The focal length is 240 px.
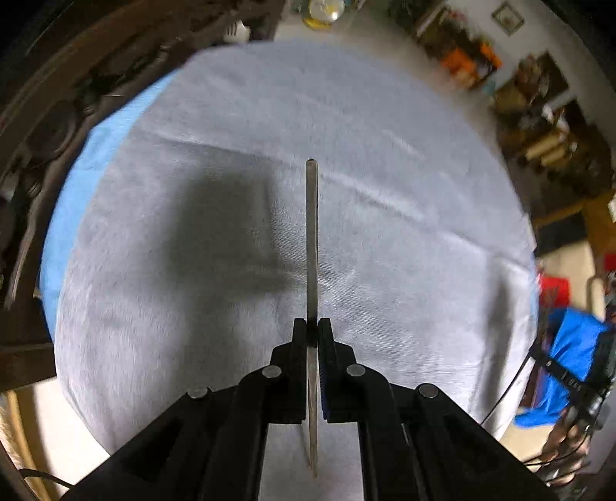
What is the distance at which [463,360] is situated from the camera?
0.792 ft

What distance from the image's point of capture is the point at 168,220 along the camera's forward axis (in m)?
0.17

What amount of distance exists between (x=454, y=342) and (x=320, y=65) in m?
0.44

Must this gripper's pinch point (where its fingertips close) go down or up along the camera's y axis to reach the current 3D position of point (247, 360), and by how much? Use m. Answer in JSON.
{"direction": "down", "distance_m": 0.038}

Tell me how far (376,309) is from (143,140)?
282 millimetres

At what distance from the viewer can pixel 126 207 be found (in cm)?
15.4

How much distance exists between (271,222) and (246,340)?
0.10 m

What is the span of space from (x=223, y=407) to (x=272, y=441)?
0.462 feet

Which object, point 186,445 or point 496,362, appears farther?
point 496,362

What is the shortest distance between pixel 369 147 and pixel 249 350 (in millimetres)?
255

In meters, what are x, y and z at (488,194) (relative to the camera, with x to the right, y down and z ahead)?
(0.358, -0.140, 0.349)

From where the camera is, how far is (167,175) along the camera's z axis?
0.563 ft

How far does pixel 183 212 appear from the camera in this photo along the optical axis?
6.77 inches

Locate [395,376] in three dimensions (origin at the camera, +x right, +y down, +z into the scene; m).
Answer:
(0.088, 0.111, 0.206)

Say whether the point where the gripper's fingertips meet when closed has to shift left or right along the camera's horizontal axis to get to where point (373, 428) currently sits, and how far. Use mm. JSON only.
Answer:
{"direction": "right", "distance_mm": 18}

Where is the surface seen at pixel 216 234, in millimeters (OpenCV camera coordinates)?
(-72, -25, 179)

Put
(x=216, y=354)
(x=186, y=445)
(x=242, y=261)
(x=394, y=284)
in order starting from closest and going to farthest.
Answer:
1. (x=186, y=445)
2. (x=216, y=354)
3. (x=242, y=261)
4. (x=394, y=284)

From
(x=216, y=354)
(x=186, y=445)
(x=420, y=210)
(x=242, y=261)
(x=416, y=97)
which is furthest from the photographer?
(x=416, y=97)

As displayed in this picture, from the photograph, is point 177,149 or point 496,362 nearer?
point 177,149

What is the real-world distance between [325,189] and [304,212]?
0.03 metres

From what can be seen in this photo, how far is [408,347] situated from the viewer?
0.710 ft

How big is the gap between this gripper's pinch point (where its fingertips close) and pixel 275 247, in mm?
84

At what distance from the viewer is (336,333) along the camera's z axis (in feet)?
0.64

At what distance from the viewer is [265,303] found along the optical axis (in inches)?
7.13

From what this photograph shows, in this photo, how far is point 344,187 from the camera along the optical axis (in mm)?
228

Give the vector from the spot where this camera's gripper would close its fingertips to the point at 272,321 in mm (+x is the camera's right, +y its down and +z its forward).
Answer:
(-27, 9, 49)

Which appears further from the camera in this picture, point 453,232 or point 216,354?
point 453,232
